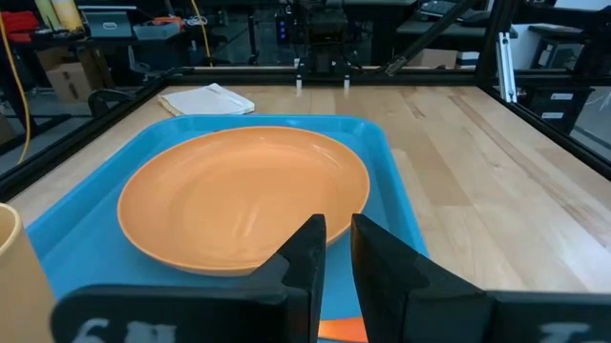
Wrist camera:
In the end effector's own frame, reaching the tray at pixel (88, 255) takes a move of 21.3 centimeters to the left, 11.1 centimeters down and 14.1 centimeters forward.
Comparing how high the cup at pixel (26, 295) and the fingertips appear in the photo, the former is lower.
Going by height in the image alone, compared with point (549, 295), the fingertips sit higher.
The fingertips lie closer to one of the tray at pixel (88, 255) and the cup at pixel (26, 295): the cup.
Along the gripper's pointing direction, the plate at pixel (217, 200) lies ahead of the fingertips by 21.9 centimeters.
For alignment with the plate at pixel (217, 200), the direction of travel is left.
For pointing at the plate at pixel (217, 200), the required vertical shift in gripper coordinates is down.
